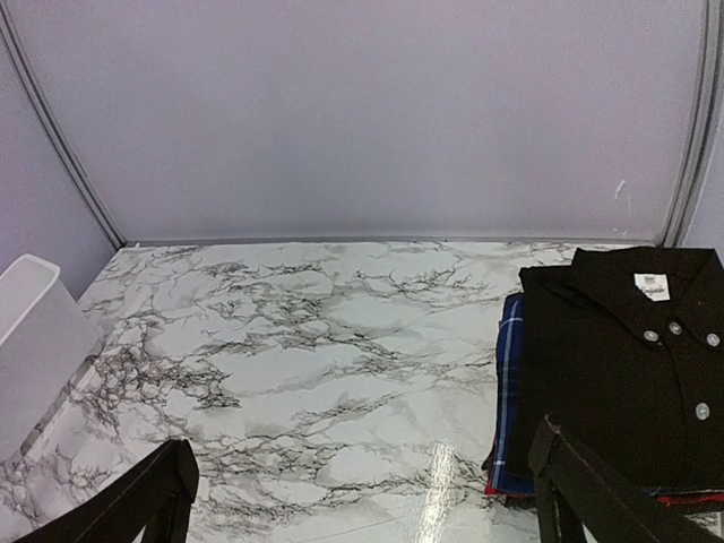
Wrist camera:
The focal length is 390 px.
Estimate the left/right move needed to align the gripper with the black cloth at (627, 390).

right: 7.3 in

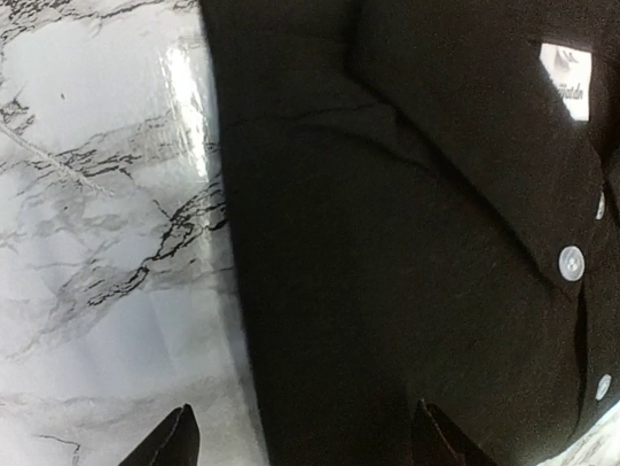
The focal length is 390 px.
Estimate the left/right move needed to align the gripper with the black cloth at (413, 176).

right: 1.3 in

